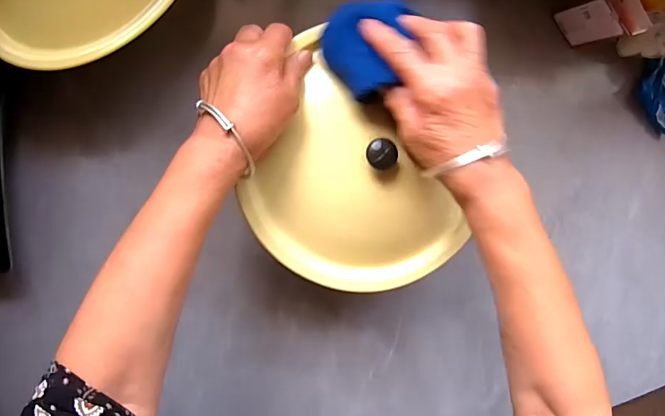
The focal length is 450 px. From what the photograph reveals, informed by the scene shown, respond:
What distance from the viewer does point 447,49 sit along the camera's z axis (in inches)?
11.84

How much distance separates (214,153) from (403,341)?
357 mm

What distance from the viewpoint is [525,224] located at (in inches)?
11.49

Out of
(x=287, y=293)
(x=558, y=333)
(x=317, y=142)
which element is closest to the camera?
(x=558, y=333)

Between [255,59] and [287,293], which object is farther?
[287,293]

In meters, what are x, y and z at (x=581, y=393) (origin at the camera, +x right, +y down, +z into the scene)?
(0.183, 0.133, 0.274)

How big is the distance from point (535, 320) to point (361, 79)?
213 millimetres

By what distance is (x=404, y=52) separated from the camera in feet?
0.993

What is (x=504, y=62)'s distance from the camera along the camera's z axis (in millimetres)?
540

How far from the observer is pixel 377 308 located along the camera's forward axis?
0.526 meters

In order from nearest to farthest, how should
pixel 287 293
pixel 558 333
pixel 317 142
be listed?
1. pixel 558 333
2. pixel 317 142
3. pixel 287 293

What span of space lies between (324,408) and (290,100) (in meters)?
0.385

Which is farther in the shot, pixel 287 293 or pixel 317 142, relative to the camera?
pixel 287 293

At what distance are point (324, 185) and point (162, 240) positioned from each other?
0.462 ft

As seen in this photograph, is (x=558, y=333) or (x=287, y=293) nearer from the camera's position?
(x=558, y=333)

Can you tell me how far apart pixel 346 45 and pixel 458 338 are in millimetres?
398

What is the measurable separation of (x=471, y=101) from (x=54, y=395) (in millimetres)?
328

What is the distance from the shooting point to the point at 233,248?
1.583 feet

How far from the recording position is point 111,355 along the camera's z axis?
243 mm

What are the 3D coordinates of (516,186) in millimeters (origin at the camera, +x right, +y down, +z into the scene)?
(127, -16, 295)

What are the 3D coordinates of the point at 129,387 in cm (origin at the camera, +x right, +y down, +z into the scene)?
(-13.0, 11.2, 25.1)

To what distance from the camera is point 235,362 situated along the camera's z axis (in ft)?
1.630

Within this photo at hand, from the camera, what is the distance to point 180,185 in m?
0.285
